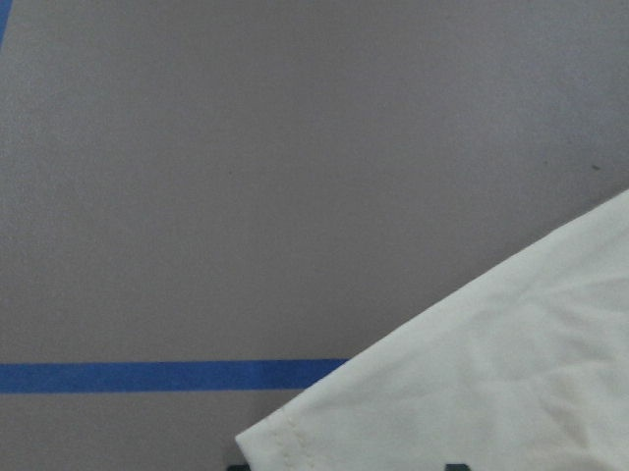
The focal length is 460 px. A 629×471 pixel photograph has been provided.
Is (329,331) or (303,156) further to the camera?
(303,156)

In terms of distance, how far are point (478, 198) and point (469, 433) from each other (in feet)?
0.289

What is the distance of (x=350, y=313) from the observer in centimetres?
16.8

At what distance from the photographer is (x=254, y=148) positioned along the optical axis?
7.39 inches

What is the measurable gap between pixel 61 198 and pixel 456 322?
158 millimetres

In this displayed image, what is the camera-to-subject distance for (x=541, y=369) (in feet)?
0.530

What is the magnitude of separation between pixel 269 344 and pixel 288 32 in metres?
0.138

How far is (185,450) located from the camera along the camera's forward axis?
0.498 ft

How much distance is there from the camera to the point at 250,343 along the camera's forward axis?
0.536 feet

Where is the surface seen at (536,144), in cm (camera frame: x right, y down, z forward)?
(9.3, -3.9, 19.2)

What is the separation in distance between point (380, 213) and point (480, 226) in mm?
39

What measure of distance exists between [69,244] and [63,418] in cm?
6.2

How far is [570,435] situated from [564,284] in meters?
0.053

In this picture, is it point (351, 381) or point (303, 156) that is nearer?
point (351, 381)

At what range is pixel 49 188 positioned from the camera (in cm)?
18.0

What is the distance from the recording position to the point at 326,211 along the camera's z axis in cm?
18.0

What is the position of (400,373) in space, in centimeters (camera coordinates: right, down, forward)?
(3.0, 4.7, 16.0)

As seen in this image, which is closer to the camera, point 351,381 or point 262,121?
point 351,381

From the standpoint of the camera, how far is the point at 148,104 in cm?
19.3

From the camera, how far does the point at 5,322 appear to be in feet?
0.535

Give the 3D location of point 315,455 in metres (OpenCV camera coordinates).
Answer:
(0.000, 0.071, 0.150)
